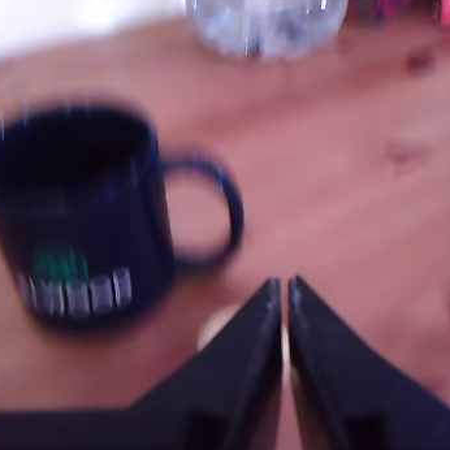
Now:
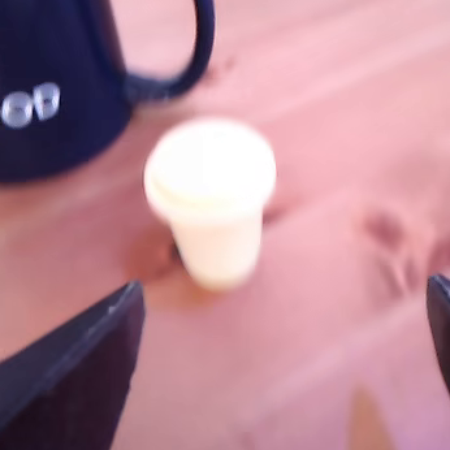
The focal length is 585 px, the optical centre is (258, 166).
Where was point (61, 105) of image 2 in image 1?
[130, 285]
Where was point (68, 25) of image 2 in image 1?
[141, 231]
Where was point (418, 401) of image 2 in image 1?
out of view
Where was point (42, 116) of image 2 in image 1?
[116, 293]
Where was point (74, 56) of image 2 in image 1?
[143, 250]
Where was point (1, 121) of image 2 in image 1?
[88, 298]
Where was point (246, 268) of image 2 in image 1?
hidden
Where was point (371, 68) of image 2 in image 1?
[358, 243]
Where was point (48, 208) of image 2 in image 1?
[115, 361]
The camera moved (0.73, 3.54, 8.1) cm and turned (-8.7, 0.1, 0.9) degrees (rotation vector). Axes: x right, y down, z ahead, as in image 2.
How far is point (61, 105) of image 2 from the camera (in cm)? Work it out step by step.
Match in image 1: (130, 285)
Lens distortion: small
With the camera's turn undone = (130, 285) rotated by (8.7, -0.1, -0.9) degrees = (133, 197)
Shift in y = 197 - 105 = 92 px
Pixels from centre = 197 - 166 = 31 px
Depth = (focal length * move down - pixels from centre * move ahead) / shift = (585 * 3.54 - 31 * 8.1) / 92 = (2070.9 - 251.1) / 92 = 1819.8 / 92 = 19.8 cm
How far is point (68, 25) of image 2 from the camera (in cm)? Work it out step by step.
Match in image 1: (141, 231)
Lens distortion: small
With the camera's turn undone = (141, 231) rotated by (8.7, -0.1, -0.9) degrees = (141, 144)
Shift in y = 144 - 25 = 119 px
Pixels from centre = 144 - 166 = -22 px
Depth = (focal length * move down - pixels from centre * move ahead) / shift = (585 * 3.54 - (-22) * 8.1) / 119 = (2070.9 - (-178.2)) / 119 = 2249.1 / 119 = 18.9 cm
